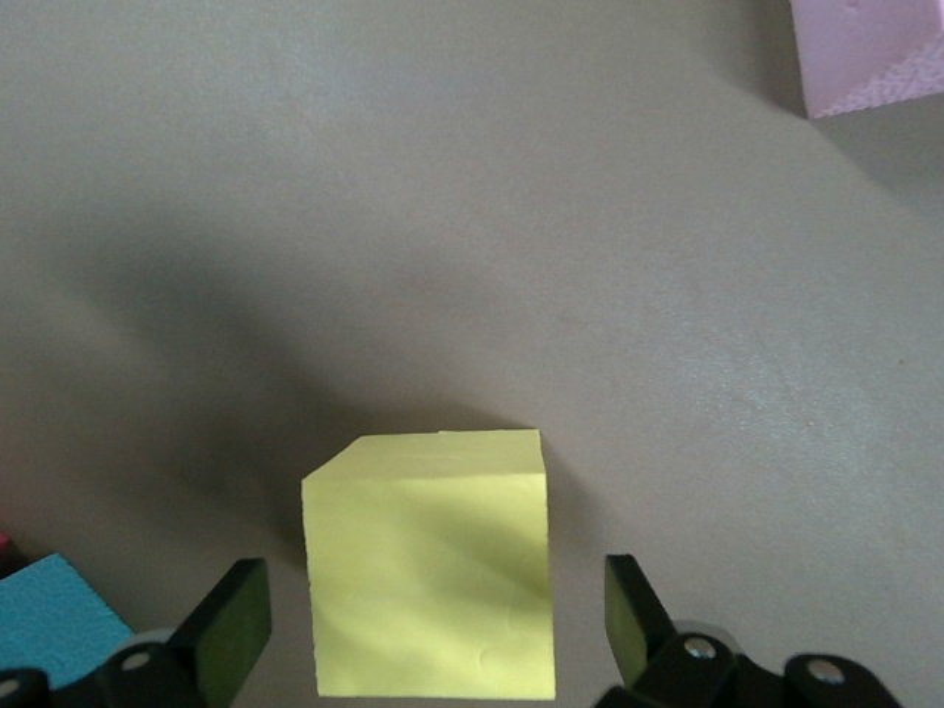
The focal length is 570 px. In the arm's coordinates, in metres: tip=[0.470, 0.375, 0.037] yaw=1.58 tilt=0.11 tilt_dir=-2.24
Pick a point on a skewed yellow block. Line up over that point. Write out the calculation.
Skewed yellow block: pixel (431, 565)
Where the gripper would land: (437, 564)
Offset right in the picture ≈ 0.001 m
Offset up in the picture ≈ 0.007 m
Picture right, in the arm's axes = (cos(yaw), sin(yaw)) = (cos(1.58), sin(1.58)) = (-0.009, 1.000)
Picture up, in the arm's axes = (-sin(yaw), cos(yaw)) = (-1.000, -0.009)
Move = offset right × picture right + offset up × picture up = 0.001 × (-0.009, 1.000) + 0.007 × (-1.000, -0.009) = (-0.007, 0.001) m
Target = tip + move = (0.470, 0.375) + (-0.007, 0.001) = (0.463, 0.376) m
Length of the move = √((-0.007)² + 0.001²) = 0.007 m
Already lined up (within 0.02 m)? 0.007 < 0.02, so yes
